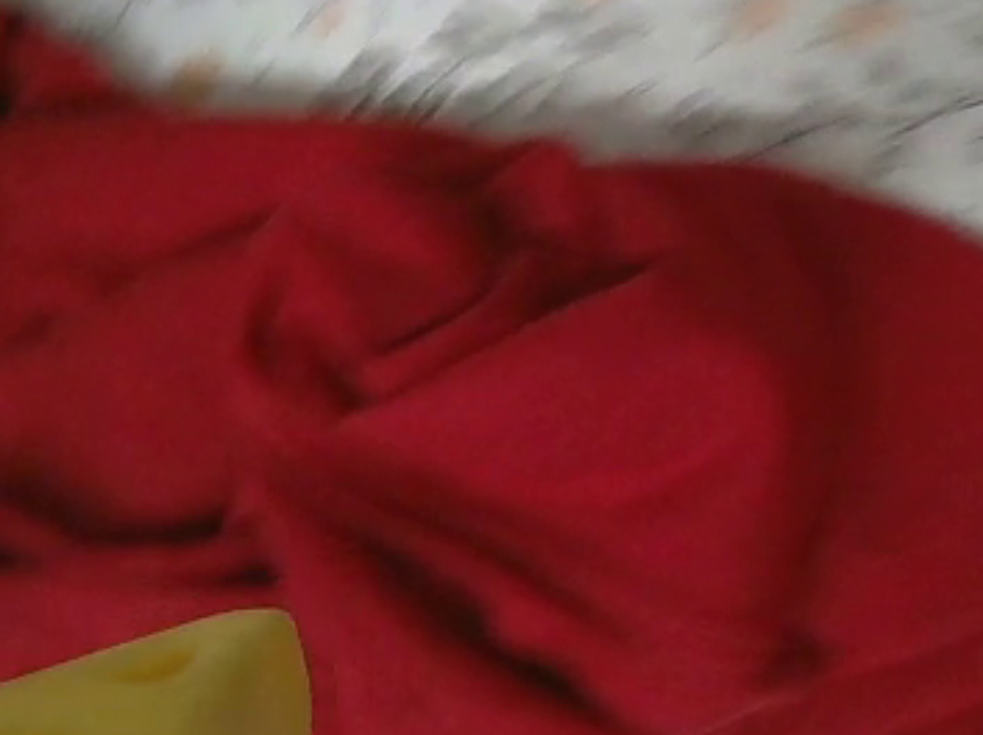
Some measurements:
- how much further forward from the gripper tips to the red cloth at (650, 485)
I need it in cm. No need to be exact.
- Roughly 11 centimeters.
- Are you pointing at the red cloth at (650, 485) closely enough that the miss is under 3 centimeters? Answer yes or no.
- No
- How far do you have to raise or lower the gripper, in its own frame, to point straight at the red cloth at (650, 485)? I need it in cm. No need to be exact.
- 7 centimeters down.
